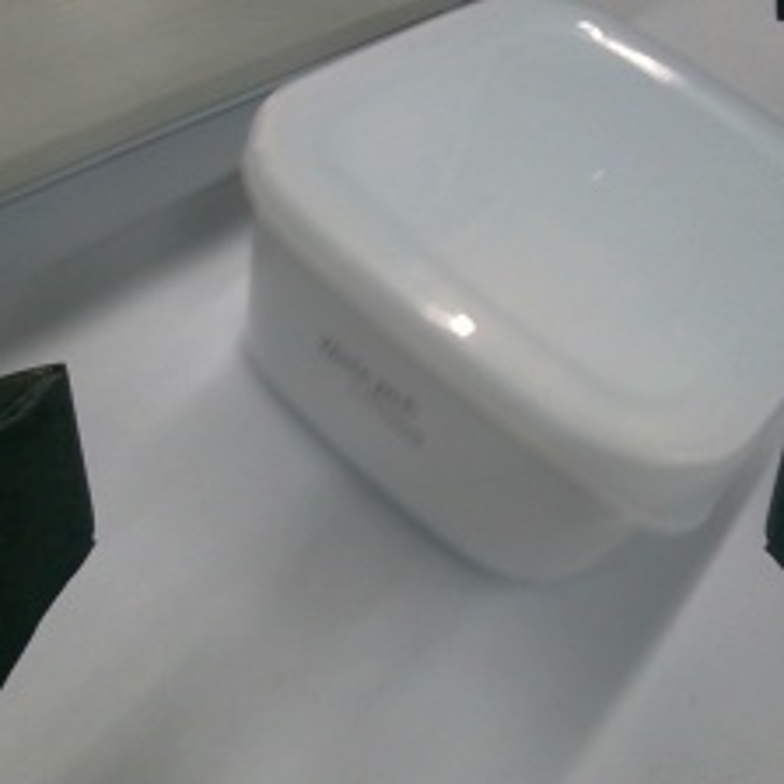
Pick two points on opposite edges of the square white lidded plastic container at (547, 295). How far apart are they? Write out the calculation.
Real size ≈ 10.9 cm
Edges: (264, 102), (765, 436)
Size in the image = √((765 - 264)² + (436 - 102)²) = 602 px
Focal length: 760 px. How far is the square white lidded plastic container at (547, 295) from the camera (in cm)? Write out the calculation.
Depth = focal length × real size / size in the image = 760 × 10.9 / 602 = 13.8 cm
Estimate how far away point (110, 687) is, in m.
0.143
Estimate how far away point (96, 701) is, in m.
0.141
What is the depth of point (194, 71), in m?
0.227
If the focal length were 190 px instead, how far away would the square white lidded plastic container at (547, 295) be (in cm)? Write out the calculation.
Depth = focal length × real size / size in the image = 190 × 10.9 / 602 = 3.4 cm
